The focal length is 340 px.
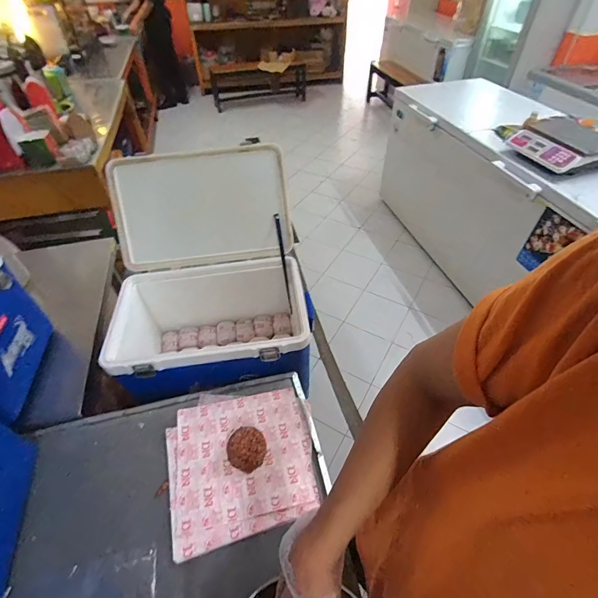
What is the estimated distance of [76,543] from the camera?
2.038 feet

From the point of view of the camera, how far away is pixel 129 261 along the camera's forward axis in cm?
101.1

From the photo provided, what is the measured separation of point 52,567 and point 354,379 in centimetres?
131.0

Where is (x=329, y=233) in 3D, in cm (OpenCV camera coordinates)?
(22.1, -48.1, 252.2)

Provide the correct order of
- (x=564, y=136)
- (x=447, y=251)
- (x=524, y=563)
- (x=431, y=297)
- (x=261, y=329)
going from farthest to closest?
(x=447, y=251), (x=431, y=297), (x=564, y=136), (x=261, y=329), (x=524, y=563)

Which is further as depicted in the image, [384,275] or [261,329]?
[384,275]

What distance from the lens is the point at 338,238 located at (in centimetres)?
247.6

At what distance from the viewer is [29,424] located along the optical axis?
79.0cm

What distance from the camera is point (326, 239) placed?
2492 mm

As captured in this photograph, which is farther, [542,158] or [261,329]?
[542,158]

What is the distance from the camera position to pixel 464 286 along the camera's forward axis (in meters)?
2.349

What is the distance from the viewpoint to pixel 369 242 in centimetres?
245.8

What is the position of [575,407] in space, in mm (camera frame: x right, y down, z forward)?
(162, 63, 201)

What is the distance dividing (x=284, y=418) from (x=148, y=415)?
314 millimetres

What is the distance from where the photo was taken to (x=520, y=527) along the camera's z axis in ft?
0.765

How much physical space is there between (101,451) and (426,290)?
187.6 centimetres

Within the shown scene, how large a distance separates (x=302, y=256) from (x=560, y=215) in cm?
138.0

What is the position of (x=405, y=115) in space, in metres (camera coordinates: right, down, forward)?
(0.688, -1.190, 2.233)

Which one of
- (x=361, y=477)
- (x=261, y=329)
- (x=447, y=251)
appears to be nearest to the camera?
(x=361, y=477)

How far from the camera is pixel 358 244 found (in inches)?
95.86

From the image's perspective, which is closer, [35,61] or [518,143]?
[518,143]

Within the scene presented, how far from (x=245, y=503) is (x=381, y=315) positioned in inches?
58.96

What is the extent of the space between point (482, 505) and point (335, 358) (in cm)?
149.4
